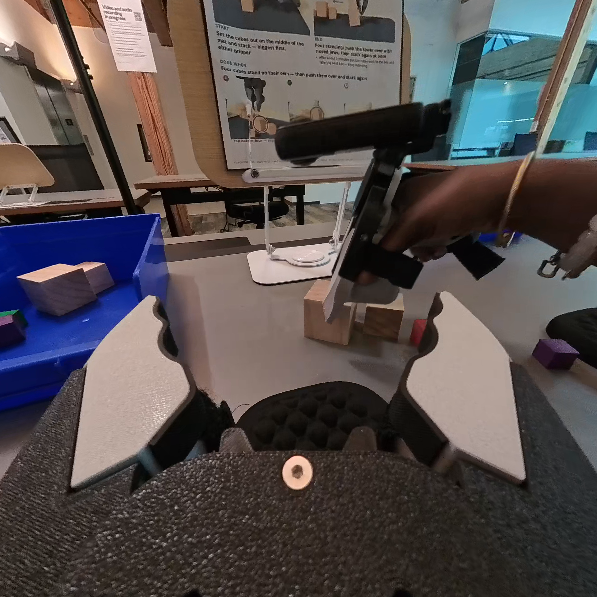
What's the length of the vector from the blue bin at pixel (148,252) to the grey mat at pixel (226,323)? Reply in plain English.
From the blue bin at pixel (148,252) to the grey mat at pixel (226,323) it is 116 mm.
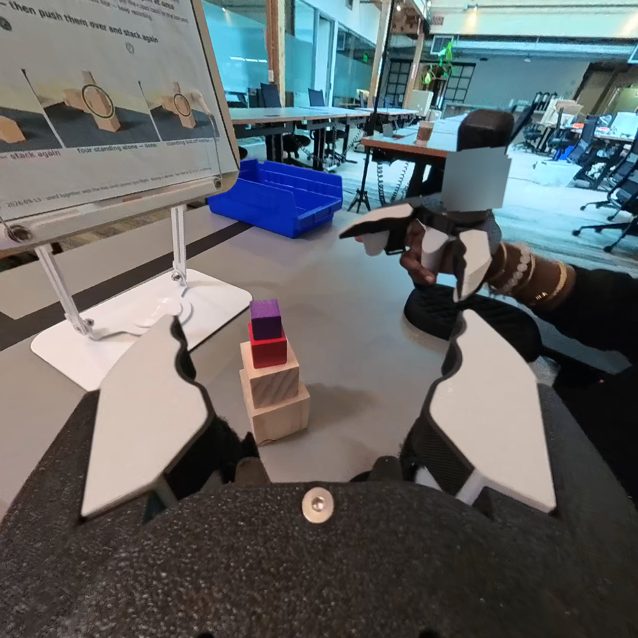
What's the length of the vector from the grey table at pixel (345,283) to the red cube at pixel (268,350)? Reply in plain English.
From the grey table at pixel (345,283) to the red cube at pixel (268,350) it is 307 mm.
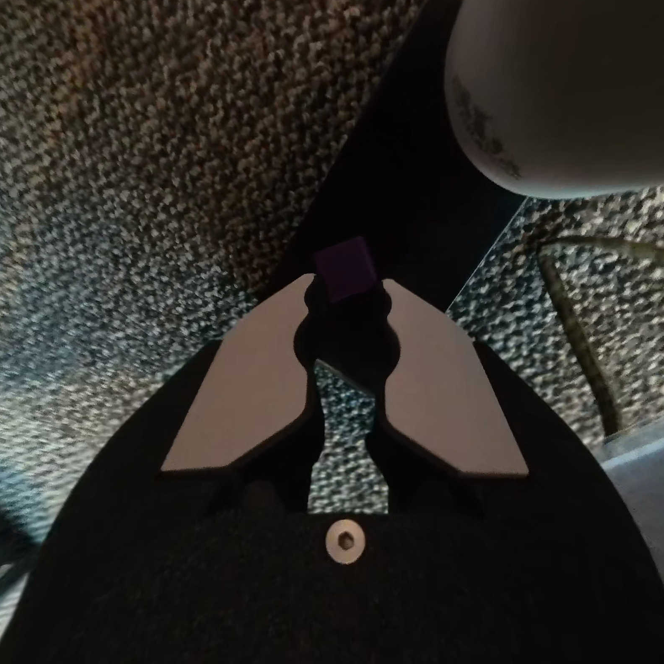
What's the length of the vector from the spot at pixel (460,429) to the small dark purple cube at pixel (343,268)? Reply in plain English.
From the spot at pixel (460,429) to the small dark purple cube at pixel (343,268) it is 77 mm.
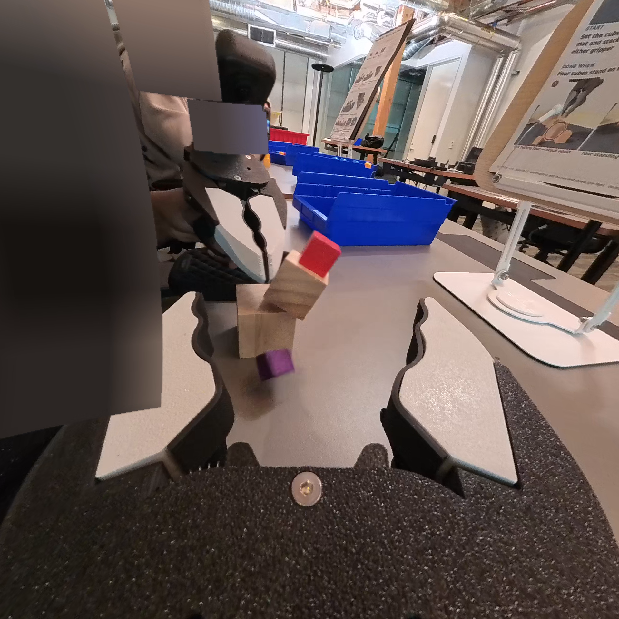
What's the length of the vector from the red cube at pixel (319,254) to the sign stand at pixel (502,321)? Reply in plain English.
From the red cube at pixel (319,254) to the sign stand at pixel (502,321) it is 314 mm.
